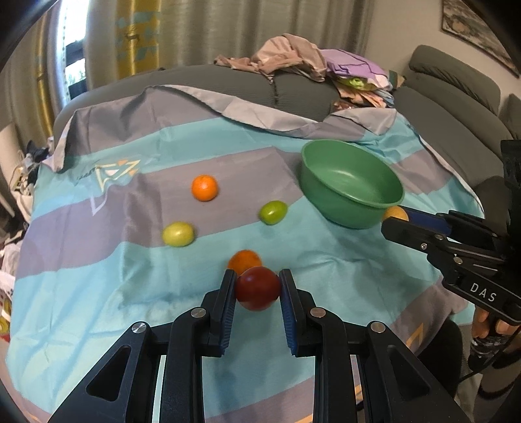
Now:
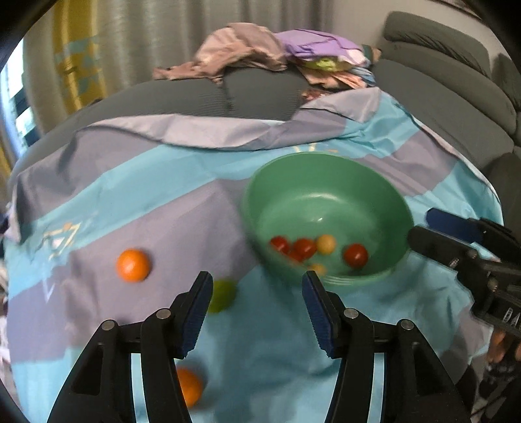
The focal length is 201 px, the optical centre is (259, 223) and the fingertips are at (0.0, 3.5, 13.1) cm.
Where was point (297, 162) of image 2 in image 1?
[333, 146]
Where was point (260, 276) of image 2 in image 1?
[306, 203]
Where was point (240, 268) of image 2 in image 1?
[291, 198]
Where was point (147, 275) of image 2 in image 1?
[214, 198]
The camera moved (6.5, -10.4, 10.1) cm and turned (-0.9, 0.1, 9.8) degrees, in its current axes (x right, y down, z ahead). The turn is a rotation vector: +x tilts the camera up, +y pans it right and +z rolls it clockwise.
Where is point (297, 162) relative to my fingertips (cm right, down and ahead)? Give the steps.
Same point in image 1: (333, 146)
Lens distortion: too large to triangulate
Depth ≈ 27.7 cm
Right of the camera ≈ 5.4 cm
Down from the camera ≈ -8.7 cm
From the fingertips = (right, down, depth) - fingertips = (5.4, -8.7, 27.7) - (0.0, 3.5, 13.1) = (5.4, -12.2, 14.6) cm
Would closing now pinch that exact spot? no
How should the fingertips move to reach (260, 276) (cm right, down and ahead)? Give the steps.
Same point in image 1: (306, 203)
Lens distortion: small
With the camera's turn undone = (306, 203) rotated by (0.9, -0.1, -9.8) degrees = (301, 192)
Disparity in y = 192 - 276 = -84 px
Pixels from centre = 192 - 223 = -31 px
Depth = (focal length * move down - pixels from centre * move ahead) / disparity = (201 * (-10.4) - (-31) * 10.1) / (-84) = (-2090.4 - (-313.1)) / (-84) = -1777.3 / (-84) = 21.2 cm
Right of the camera = (x - centre x) * depth / focal length = (260 - 259) * 21.2 / 201 = 0.1 cm
Down from the camera = (y - centre y) * depth / focal length = (276 - 223) * 21.2 / 201 = 5.6 cm
From the fingertips = (right, down, depth) - fingertips = (0.1, 5.6, 21.2) - (0.0, 3.5, 13.1) = (0.1, 2.1, 8.1) cm
Would closing now pinch that exact spot? no
